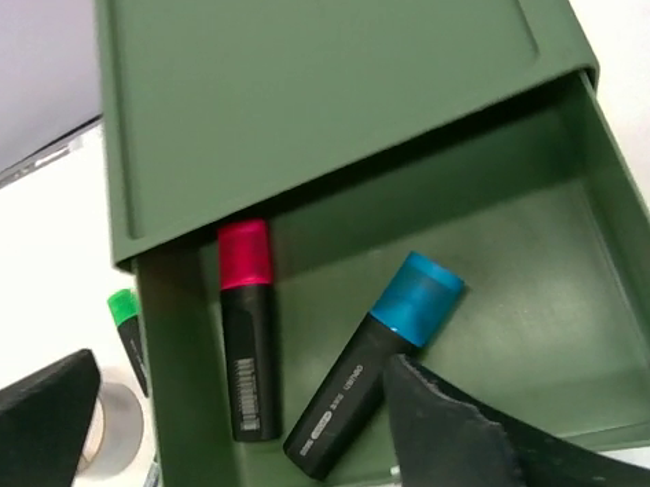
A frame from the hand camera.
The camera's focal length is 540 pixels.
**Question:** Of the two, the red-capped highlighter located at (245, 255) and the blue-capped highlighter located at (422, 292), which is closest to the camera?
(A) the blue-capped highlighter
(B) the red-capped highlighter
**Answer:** A

